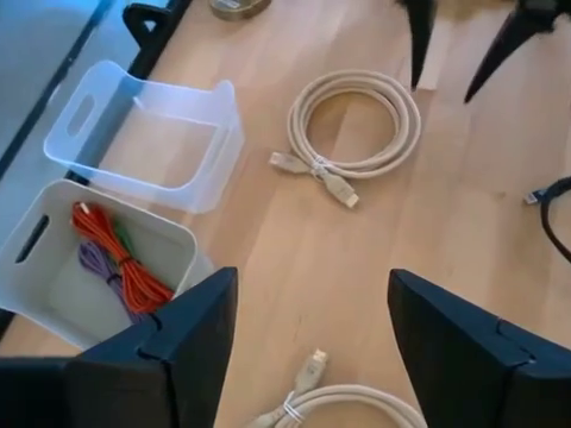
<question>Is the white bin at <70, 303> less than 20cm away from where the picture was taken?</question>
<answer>no</answer>
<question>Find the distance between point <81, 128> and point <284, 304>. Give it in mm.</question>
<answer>319mm</answer>
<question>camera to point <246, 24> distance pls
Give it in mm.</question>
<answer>554mm</answer>
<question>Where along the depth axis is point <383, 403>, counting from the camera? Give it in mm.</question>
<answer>337mm</answer>
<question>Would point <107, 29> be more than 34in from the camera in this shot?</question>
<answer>yes</answer>
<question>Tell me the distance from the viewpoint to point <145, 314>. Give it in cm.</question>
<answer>37.7cm</answer>
